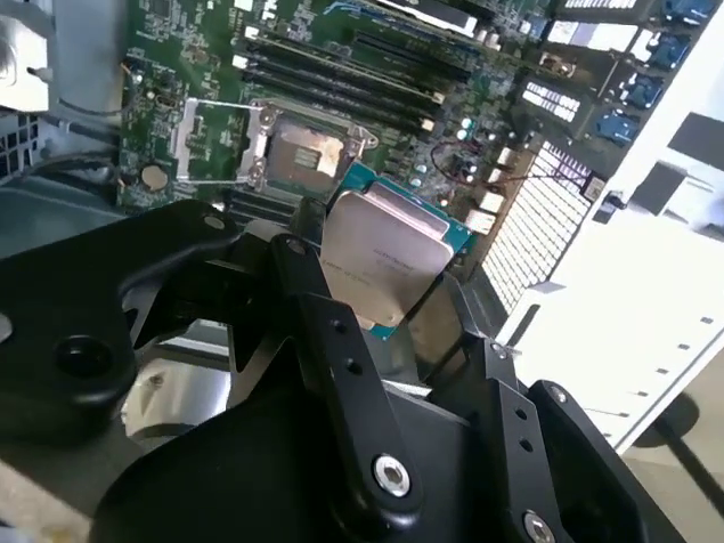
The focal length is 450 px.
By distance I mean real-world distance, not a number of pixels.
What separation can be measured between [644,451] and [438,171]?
181.7cm

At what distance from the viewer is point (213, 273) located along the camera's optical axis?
0.099m

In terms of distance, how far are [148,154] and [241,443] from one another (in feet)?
1.159

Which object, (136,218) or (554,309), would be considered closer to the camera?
(136,218)

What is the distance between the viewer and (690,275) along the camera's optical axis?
46.7 cm

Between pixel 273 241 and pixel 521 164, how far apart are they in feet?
0.952

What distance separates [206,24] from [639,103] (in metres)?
0.281

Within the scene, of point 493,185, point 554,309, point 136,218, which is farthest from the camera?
point 493,185

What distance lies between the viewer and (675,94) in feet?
0.682

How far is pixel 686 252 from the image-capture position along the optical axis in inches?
17.79

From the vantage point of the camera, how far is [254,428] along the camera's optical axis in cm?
6.9

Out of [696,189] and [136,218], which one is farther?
[696,189]

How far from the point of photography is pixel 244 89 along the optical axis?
1.109 ft

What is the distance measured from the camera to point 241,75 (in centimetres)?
33.1

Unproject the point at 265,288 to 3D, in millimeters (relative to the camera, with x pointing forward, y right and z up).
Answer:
(103, -22, -4)

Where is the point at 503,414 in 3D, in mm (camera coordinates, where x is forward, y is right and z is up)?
(89, 28, -28)

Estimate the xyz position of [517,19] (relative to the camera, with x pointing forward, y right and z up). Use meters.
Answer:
(0.322, 0.112, 0.181)

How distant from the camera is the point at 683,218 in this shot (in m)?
0.425

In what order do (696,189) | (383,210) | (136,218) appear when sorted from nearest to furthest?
(136,218) → (383,210) → (696,189)

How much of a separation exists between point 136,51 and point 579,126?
305 mm

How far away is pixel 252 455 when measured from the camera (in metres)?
0.064

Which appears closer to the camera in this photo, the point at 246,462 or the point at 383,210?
the point at 246,462

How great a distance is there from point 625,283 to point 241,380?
476 mm
